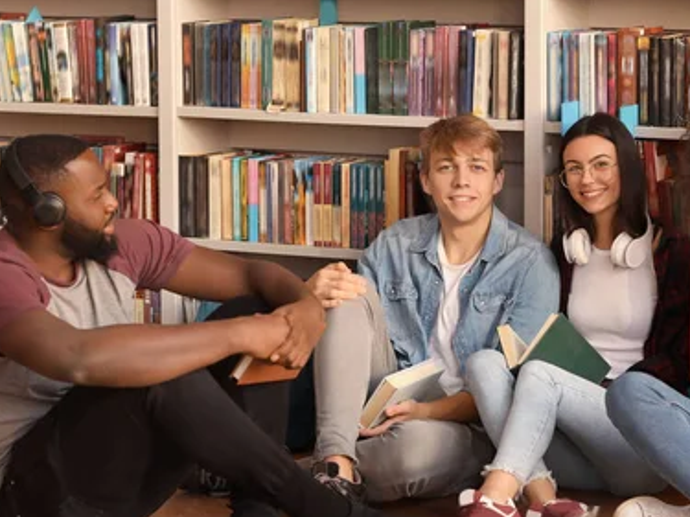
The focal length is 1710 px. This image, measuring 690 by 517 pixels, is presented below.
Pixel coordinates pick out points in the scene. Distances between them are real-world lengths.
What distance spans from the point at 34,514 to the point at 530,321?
1191mm

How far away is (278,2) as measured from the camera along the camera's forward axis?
4.74m

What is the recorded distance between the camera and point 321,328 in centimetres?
337

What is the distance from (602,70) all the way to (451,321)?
72 cm

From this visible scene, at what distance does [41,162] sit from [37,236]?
0.14 metres

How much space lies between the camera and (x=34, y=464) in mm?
3171

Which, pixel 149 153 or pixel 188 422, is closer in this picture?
pixel 188 422

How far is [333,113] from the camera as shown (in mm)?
4413

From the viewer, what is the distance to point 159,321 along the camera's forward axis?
4655mm

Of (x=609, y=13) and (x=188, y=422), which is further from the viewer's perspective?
(x=609, y=13)

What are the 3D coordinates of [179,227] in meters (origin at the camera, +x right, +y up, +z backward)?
(-0.45, 0.08, -4.63)

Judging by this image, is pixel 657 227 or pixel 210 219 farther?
pixel 210 219

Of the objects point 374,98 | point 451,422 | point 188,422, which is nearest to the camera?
point 188,422

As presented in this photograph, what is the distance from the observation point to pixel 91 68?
468cm

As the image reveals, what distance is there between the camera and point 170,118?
4.57 m

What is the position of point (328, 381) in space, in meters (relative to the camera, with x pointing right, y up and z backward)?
(-0.03, -0.26, -3.58)

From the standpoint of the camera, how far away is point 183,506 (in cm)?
371

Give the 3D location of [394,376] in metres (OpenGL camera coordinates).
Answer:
(0.11, -0.25, -3.71)

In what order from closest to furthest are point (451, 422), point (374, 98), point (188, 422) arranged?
point (188, 422), point (451, 422), point (374, 98)

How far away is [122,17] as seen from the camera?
478cm

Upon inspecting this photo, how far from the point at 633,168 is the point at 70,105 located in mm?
1662

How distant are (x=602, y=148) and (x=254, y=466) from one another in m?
1.21

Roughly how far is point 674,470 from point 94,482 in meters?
1.09
